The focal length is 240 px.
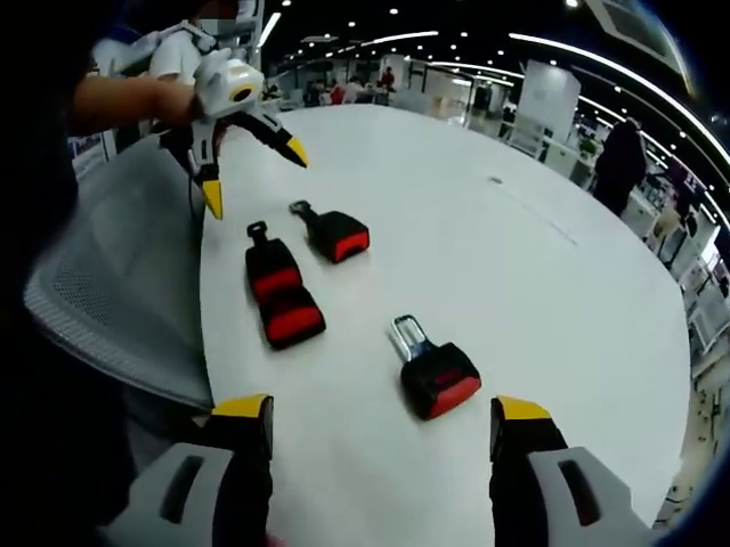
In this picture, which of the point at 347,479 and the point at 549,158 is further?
the point at 549,158

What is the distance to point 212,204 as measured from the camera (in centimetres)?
23.3

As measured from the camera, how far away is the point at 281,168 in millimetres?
492

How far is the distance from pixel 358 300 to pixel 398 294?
0.135ft

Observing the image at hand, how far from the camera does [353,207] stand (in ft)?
1.180

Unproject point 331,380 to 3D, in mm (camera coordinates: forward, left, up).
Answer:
(181, 32, -79)

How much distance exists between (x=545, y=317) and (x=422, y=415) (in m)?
0.193

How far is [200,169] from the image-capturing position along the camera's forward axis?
0.690ft

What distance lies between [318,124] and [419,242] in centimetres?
91.8

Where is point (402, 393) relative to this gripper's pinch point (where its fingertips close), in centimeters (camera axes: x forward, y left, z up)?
(5.0, -2.0, -2.6)

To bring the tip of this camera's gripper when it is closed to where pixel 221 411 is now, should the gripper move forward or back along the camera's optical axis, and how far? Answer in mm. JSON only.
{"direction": "back", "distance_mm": 51}

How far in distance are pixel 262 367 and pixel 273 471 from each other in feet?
0.293

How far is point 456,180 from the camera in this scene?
1.554 feet

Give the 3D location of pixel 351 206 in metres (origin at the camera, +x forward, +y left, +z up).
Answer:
(0.361, 0.031, 0.116)

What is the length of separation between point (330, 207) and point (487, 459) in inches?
14.66

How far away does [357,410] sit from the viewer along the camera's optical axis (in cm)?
16.5

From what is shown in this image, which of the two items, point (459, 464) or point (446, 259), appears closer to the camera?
point (459, 464)

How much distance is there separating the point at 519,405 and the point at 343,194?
0.387 m

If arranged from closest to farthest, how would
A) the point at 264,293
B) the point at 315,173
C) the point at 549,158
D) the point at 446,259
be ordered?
1. the point at 264,293
2. the point at 446,259
3. the point at 315,173
4. the point at 549,158

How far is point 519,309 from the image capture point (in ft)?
0.780

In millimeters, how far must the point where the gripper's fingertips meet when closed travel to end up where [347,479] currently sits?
80

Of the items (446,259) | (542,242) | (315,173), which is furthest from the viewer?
(315,173)

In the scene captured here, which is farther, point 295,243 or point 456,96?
point 456,96

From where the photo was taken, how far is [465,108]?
3.330 meters

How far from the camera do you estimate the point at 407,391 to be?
173 millimetres

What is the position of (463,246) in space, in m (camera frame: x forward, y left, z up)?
(0.307, -0.123, 0.047)

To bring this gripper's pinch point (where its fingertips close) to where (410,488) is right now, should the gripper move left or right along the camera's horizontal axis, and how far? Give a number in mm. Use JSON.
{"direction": "right", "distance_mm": 23}
